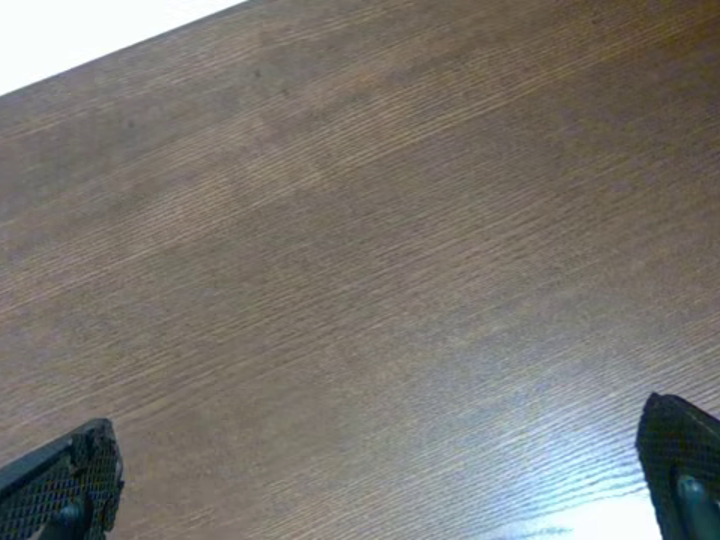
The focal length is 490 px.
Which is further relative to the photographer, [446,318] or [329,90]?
[329,90]

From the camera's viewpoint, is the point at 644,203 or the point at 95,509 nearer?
the point at 95,509

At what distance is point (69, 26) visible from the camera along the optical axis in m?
0.311

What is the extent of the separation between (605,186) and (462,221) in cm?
10.5

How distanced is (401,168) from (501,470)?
0.210m

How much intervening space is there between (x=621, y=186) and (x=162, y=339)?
33.1cm

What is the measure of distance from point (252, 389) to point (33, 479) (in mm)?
248

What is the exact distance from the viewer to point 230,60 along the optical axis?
347mm

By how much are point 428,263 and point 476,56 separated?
0.517 feet

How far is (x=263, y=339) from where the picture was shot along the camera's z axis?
1.047ft

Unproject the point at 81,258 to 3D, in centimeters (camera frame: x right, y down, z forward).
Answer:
(-18.7, -0.8, 32.3)

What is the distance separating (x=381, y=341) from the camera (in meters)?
0.321

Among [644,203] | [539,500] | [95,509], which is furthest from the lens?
[644,203]

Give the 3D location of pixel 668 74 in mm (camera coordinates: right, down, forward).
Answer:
(226, -144, 356)

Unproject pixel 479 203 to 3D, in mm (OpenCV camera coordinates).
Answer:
(82, -46, 337)

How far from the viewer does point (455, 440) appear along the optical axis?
314 mm

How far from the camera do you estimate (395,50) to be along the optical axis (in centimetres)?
35.2

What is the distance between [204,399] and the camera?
0.313m

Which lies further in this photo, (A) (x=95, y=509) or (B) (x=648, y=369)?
(B) (x=648, y=369)

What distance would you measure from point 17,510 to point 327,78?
1.076 ft

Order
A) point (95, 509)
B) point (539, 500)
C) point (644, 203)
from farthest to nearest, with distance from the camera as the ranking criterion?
point (644, 203)
point (539, 500)
point (95, 509)

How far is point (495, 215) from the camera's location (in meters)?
0.336

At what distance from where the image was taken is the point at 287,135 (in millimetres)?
340
